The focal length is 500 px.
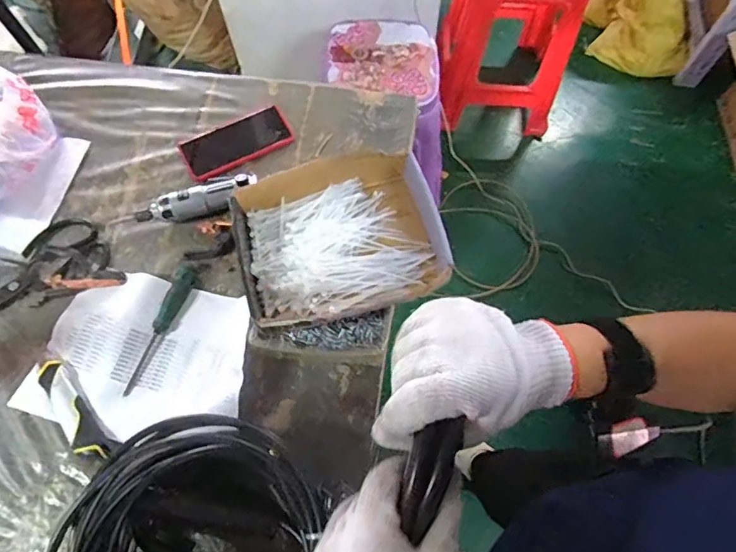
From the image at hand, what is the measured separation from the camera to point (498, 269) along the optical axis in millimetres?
1576

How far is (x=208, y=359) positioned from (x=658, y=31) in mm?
2160

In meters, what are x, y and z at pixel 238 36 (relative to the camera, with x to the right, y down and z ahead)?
(-0.402, -0.741, 1.545)

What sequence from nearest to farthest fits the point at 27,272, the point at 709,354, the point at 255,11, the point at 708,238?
the point at 709,354 → the point at 27,272 → the point at 255,11 → the point at 708,238

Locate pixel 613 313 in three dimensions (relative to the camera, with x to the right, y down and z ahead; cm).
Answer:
(76.4, 11.7, 154.8)

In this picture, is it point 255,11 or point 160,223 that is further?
point 255,11

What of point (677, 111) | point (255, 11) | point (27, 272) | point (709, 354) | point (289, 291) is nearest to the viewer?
point (709, 354)

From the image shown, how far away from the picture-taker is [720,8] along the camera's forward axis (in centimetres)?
208.2

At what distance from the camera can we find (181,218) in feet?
2.337

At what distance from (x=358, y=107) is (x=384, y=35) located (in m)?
0.604

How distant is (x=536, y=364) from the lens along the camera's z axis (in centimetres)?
32.8

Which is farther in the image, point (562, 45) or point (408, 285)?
point (562, 45)

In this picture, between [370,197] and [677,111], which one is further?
[677,111]

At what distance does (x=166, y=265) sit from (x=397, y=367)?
1.659 ft

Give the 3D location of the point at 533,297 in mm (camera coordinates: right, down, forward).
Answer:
(510, 67, 1541)

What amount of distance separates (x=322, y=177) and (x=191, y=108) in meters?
0.302

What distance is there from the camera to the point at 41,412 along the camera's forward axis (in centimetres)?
62.6

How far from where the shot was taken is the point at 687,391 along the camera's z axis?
1.223ft

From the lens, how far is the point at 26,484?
1.963 feet

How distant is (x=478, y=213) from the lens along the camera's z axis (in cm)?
164.2

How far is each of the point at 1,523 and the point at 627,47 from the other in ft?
7.774

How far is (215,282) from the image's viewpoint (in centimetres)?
69.3

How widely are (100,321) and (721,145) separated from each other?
2060 mm
